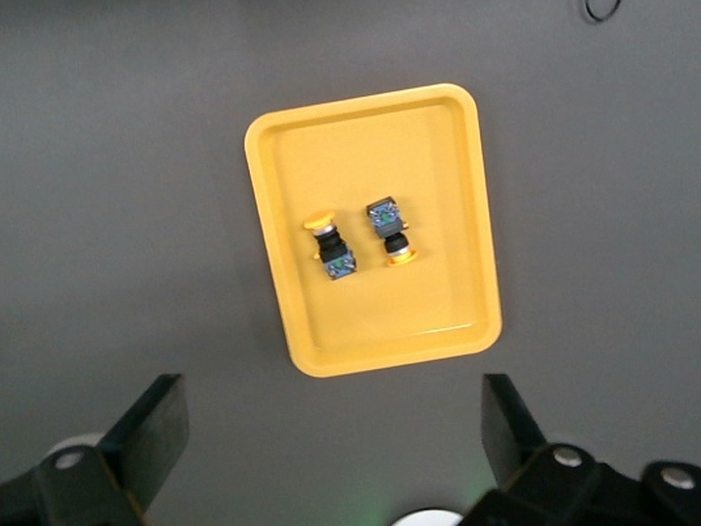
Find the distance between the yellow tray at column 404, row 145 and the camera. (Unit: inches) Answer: 23.8
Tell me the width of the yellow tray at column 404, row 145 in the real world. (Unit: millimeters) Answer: 265
